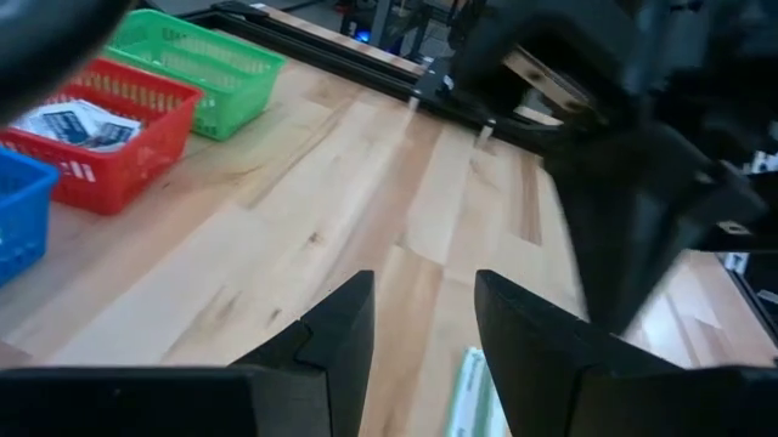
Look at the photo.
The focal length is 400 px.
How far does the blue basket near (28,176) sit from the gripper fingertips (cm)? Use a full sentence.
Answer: The distance from the fingertips to the blue basket near (28,176) is 22.3 cm.
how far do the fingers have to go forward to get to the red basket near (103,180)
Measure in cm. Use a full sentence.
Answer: The along-axis distance from the fingertips to the red basket near (103,180) works out to 13.3 cm.
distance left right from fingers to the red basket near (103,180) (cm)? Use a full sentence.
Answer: The TCP must translate sideways to align with the red basket near (103,180), by 18.4 cm to the left.
